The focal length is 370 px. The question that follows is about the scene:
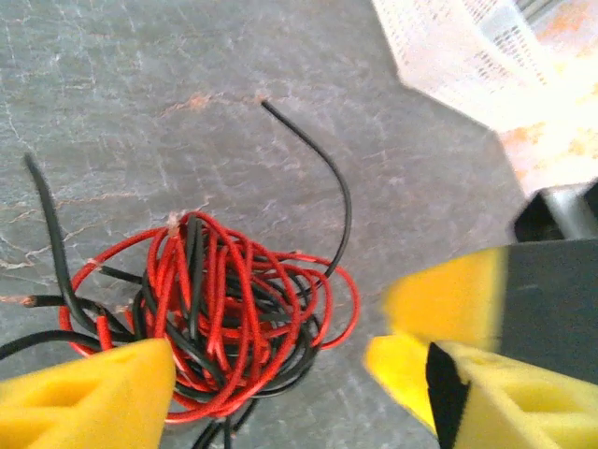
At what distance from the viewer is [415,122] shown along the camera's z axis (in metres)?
0.45

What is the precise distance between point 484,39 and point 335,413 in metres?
0.38

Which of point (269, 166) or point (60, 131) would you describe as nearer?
point (60, 131)

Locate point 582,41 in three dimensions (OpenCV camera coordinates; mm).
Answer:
(473, -301, 599)

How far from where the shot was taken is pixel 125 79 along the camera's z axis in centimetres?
22.0

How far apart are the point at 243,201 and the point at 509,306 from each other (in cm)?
17.2

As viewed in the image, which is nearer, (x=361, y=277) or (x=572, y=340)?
(x=572, y=340)

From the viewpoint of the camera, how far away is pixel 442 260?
35.5 cm

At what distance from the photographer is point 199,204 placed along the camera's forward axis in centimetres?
21.7

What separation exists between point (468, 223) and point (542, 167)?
1.071 feet

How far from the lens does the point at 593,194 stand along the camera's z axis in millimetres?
156

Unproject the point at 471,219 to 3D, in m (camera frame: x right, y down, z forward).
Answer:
(0.209, -0.007, 0.432)

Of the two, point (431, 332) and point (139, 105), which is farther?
point (139, 105)

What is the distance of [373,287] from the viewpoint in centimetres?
28.0

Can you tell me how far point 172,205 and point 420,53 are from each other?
14.21 inches

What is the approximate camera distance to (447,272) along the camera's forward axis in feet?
0.35

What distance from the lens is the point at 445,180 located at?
1.416ft

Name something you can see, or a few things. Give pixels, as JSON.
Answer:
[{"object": "cables", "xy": [225, 310]}]
